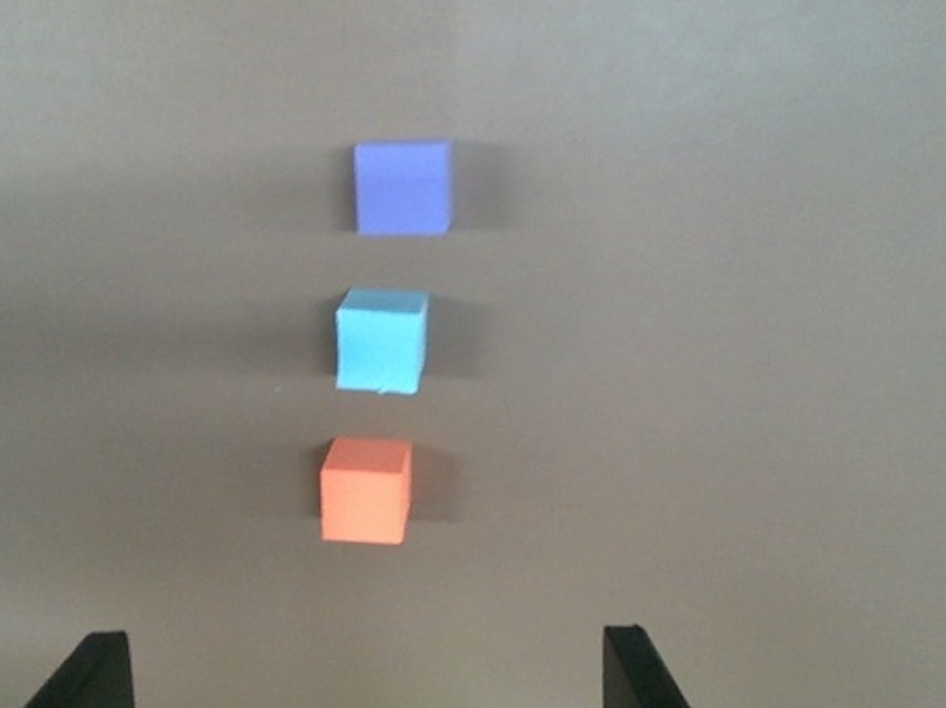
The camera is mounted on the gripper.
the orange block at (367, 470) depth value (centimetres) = 60.9
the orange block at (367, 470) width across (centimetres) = 6.6
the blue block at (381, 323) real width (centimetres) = 6.2
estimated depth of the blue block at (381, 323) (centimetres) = 56.2
